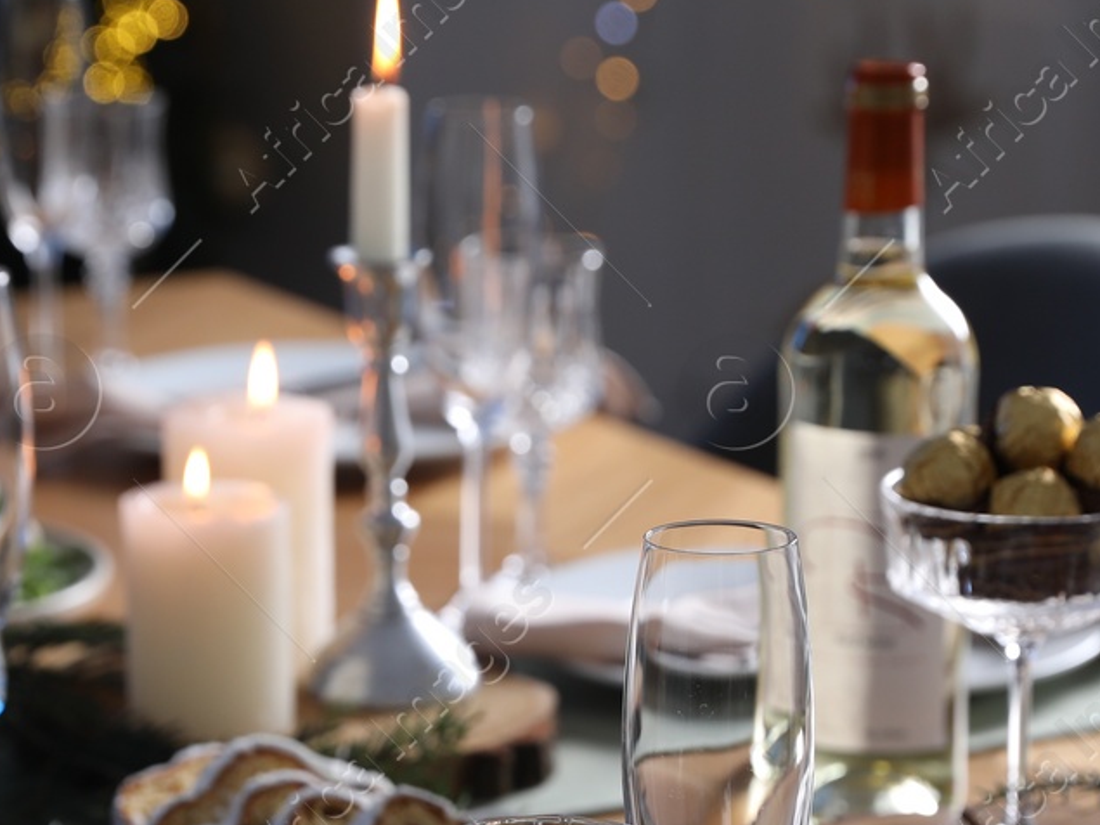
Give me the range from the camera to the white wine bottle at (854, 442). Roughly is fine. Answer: It's 1.6 m away.
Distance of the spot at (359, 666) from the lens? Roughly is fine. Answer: Maybe 1.8 m.
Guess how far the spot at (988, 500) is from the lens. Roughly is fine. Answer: Looks like 1.5 m.
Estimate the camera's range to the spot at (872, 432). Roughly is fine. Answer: Maybe 1.6 m.
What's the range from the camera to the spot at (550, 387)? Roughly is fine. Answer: It's about 1.9 m away.
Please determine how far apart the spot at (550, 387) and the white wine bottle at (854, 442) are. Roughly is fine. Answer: ~0.4 m
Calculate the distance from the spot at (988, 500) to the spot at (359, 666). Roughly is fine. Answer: About 0.4 m, straight-line.
